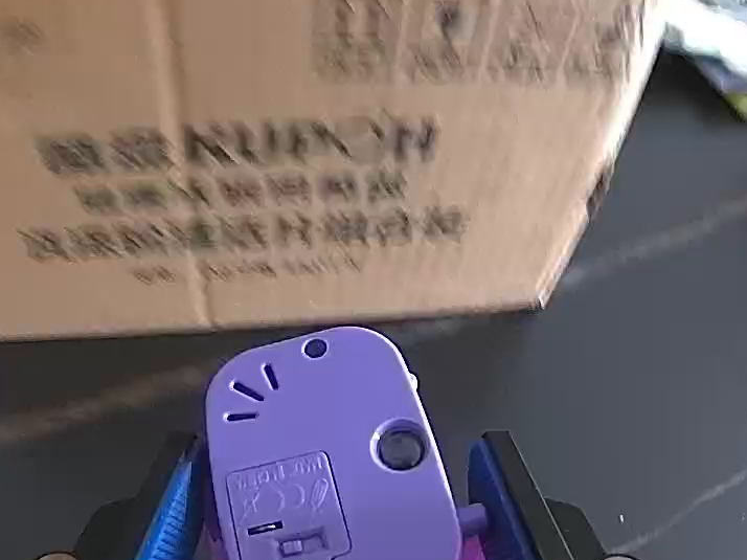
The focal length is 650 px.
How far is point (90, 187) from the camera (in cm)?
16.9
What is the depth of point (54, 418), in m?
0.209
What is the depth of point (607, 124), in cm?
17.4
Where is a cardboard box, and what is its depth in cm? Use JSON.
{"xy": [227, 65], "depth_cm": 14.5}
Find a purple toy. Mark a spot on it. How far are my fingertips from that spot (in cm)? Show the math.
Where the fingertips would meet: pixel (334, 450), depth ≈ 13.1 cm
Purple toy: pixel (343, 529), depth ≈ 9.7 cm
Forward = object depth − fingertip depth = 9.7 − 13.1 = -3.4 cm
Right of the fingertips ≈ 0.1 cm
Down from the fingertips ≈ 0.4 cm
Distance = √(forward² + right² + down²) = √((-3.4)² + 0.1² + 0.4²) = 3.4 cm
